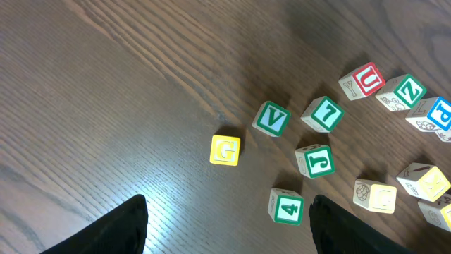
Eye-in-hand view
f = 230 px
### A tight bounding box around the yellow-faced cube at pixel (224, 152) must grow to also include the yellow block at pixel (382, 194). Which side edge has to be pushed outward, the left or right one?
Right

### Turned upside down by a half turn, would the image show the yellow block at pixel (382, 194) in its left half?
Yes

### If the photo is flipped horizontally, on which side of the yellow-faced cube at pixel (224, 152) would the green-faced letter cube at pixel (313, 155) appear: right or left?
Left

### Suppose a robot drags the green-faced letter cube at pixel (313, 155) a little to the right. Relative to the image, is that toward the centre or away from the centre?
Away from the centre

